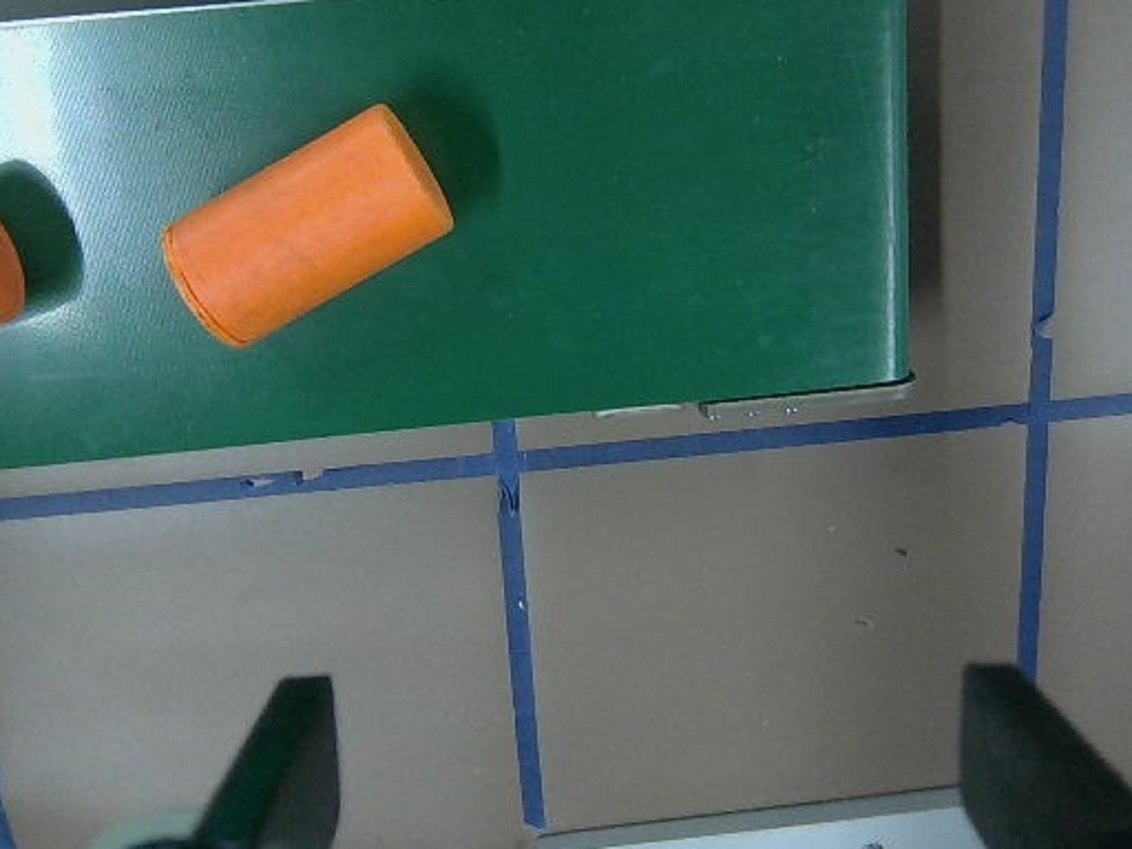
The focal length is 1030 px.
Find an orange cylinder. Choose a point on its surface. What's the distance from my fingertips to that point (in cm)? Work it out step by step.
Where the fingertips would meet: at (641, 693), depth: about 16.0 cm
Orange cylinder: at (332, 213), depth: about 32.2 cm
Ahead = object depth - fingertip depth = 32.2 - 16.0 = 16.2 cm
Right of the fingertips: about -8.5 cm
Down from the fingertips: about -9.2 cm
Distance = sqrt(ahead^2 + right^2 + down^2) = sqrt(16.2^2 + (-8.5)^2 + (-9.2)^2) = 20.5 cm
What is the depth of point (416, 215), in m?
0.323
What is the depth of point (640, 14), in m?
0.341
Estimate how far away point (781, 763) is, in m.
0.495
